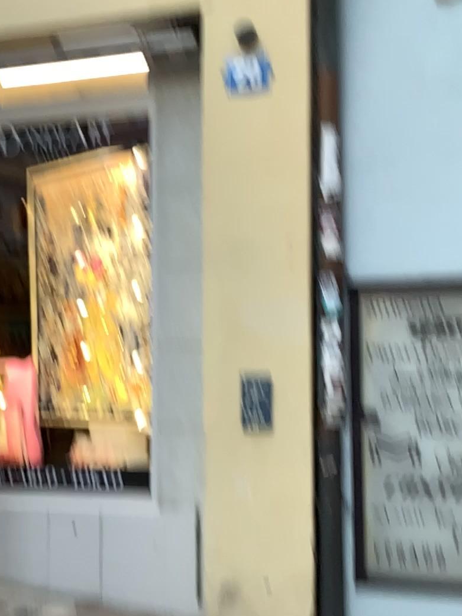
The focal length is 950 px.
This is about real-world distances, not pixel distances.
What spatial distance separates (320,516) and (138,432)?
1077 mm

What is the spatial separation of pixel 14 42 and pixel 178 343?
173cm

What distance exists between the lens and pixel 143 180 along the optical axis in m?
4.76

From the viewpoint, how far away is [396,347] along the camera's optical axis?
423cm

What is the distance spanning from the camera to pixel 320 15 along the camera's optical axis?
4331 mm

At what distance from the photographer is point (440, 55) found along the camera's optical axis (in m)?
4.28

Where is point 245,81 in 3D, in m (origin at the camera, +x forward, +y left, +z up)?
(4.41, -0.06, 1.05)

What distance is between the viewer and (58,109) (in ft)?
15.9

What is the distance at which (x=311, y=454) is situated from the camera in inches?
166

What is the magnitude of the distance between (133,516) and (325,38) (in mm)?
2437

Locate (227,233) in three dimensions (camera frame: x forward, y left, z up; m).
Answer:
(4.38, 0.02, 0.35)

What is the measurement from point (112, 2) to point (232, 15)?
0.63 meters

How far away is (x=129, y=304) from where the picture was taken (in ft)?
15.9

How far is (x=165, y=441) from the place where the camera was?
4647mm

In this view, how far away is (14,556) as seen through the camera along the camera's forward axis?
479 cm

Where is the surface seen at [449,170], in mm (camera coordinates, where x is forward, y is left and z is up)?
(4217, -948, 598)

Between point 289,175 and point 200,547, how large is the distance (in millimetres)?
1756
